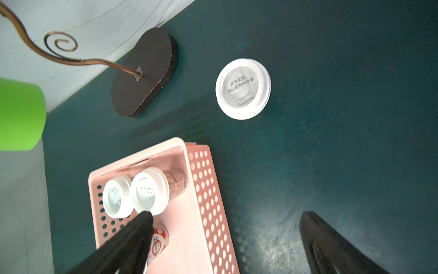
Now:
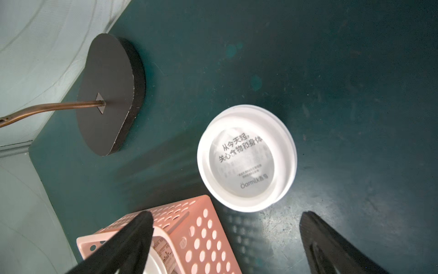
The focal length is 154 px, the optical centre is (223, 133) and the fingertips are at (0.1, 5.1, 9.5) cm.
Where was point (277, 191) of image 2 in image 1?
[257, 103]
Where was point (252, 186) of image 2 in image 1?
[244, 103]
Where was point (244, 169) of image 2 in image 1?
[241, 96]
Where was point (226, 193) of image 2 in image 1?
[230, 106]
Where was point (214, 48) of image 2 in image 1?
[230, 44]
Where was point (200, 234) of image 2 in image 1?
[201, 162]
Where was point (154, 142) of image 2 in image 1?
[172, 107]
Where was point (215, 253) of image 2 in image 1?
[208, 182]
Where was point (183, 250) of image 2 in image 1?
[190, 160]
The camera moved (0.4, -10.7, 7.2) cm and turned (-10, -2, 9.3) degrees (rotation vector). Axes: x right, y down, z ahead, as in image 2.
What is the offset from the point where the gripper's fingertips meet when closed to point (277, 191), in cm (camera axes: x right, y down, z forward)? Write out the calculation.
Match in image 1: (257, 103)
Lens distortion: small
With the camera's turn undone = (257, 103) rotated by (10, 2, -9.3) degrees = (257, 68)
Parallax in y = 68 - 191 = -123 px
Pixels from centre = 68 - 133 = -65 px
Depth = (focal length · move down - pixels from centre · move ahead) / parallax = (154 · (-10.7) - (-65) · 7.2) / (-123) = (-1647.8 - (-468)) / (-123) = -1179.8 / (-123) = 9.6 cm
Right of the camera ≈ 3.3 cm
Down from the camera ≈ 3.4 cm
Offset = (right, down, depth) - fingertips = (3.3, 3.4, 9.6) - (0.1, 5.1, 9.5) = (3.2, -1.7, 0.1) cm
Between the fingers? maybe
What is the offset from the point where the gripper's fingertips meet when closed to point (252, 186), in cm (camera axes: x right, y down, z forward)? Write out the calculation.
Match in image 1: (244, 103)
Lens distortion: small
With the camera's turn undone = (244, 103) rotated by (10, 2, -9.3) degrees = (243, 70)
Parallax in y = 70 - 186 = -116 px
Pixels from centre = 70 - 133 = -63 px
Depth = (focal length · move down - pixels from centre · move ahead) / parallax = (154 · (-10.7) - (-63) · 7.2) / (-116) = (-1647.8 - (-453.6)) / (-116) = -1194.2 / (-116) = 10.3 cm
Right of the camera ≈ 1.9 cm
Down from the camera ≈ 3.3 cm
Offset = (right, down, depth) - fingertips = (1.9, 3.3, 10.3) - (0.1, 5.1, 9.5) = (1.8, -1.8, 0.8) cm
Between the fingers? no
